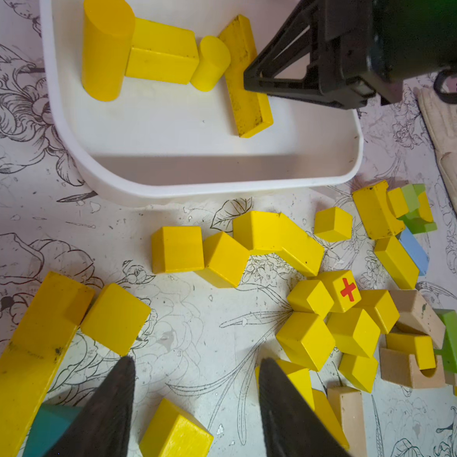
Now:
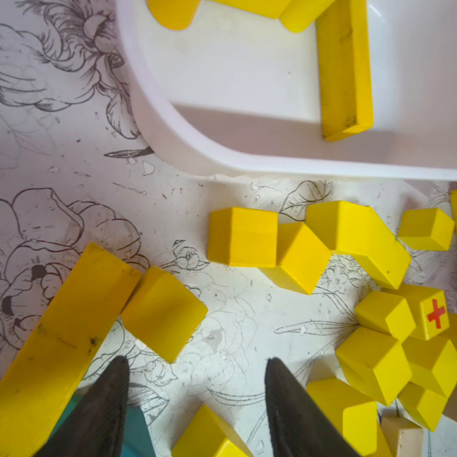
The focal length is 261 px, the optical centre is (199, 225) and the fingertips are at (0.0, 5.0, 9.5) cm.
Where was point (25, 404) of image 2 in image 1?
[2, 412]
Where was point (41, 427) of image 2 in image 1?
[17, 431]
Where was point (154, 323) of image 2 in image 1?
[107, 329]
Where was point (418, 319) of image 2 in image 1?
[334, 296]
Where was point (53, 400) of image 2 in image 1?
[27, 405]
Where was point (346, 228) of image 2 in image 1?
[260, 231]
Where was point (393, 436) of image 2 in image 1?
[336, 401]
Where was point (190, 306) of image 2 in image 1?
[135, 310]
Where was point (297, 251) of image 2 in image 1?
[221, 254]
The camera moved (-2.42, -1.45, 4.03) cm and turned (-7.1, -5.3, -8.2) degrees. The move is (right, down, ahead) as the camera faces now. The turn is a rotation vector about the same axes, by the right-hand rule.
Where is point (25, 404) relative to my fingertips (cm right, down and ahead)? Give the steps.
Match in image 1: (2, 412)
Lens distortion: small
With the camera's turn undone = (2, 412) rotated by (7.1, 5.3, 8.2) degrees = (30, 334)
Disparity in y = 334 - 404 = -70 px
Pixels from centre = 334 - 225 = 109 px
Depth = (focal length · move down - pixels from centre · move ahead) / disparity = (261 · (-1.45) - 109 · 4.03) / (-70) = (-378.45 - 439.27) / (-70) = -817.72 / (-70) = 11.7 cm
Right of the camera ≈ -7.8 cm
Down from the camera ≈ 7.6 cm
Offset = (right, down, depth) - fingertips = (-7.8, 7.6, 11.7) - (0.0, 5.0, 9.5) = (-7.8, 2.6, 2.2) cm
Between the fingers? no
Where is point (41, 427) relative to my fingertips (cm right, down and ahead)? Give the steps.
Match in image 1: (17, 431)
Lens distortion: small
With the camera's turn undone = (17, 431) rotated by (7.1, 5.3, 8.2) degrees = (41, 351)
Disparity in y = 351 - 427 = -76 px
Pixels from centre = 351 - 225 = 126 px
Depth = (focal length · move down - pixels from centre · move ahead) / disparity = (261 · (-1.45) - 126 · 4.03) / (-76) = (-378.45 - 507.78) / (-76) = -886.23 / (-76) = 11.7 cm
Right of the camera ≈ -7.1 cm
Down from the camera ≈ 8.5 cm
Offset = (right, down, depth) - fingertips = (-7.1, 8.5, 11.7) - (0.0, 5.0, 9.5) = (-7.1, 3.5, 2.2) cm
Between the fingers? no
